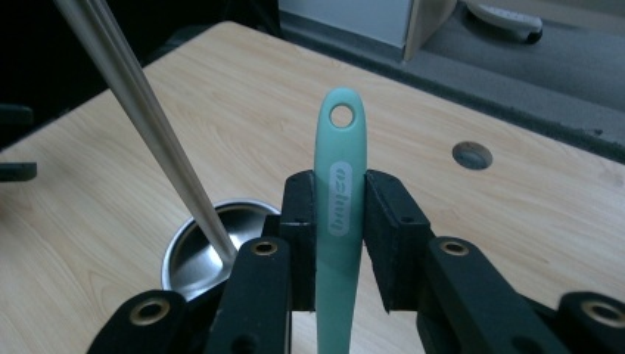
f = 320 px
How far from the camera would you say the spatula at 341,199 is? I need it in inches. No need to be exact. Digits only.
4

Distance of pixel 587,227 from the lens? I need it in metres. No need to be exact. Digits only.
0.34

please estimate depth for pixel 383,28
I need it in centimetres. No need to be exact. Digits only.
149

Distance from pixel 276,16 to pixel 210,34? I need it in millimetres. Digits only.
1015

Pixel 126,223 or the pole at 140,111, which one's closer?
pole at 140,111

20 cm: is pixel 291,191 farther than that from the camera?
no

